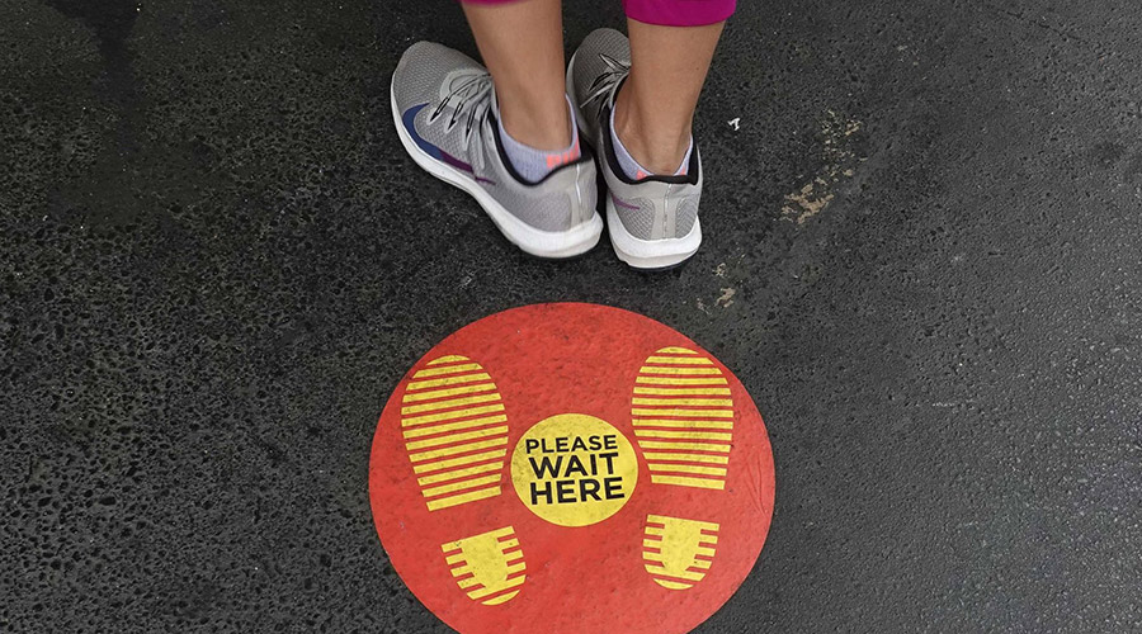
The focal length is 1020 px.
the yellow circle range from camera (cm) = 78.7
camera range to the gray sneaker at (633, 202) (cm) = 77.5
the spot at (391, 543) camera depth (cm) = 76.3
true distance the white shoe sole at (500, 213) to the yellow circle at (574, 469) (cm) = 21.0
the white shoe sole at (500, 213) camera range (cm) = 81.6
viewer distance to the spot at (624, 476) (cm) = 78.7
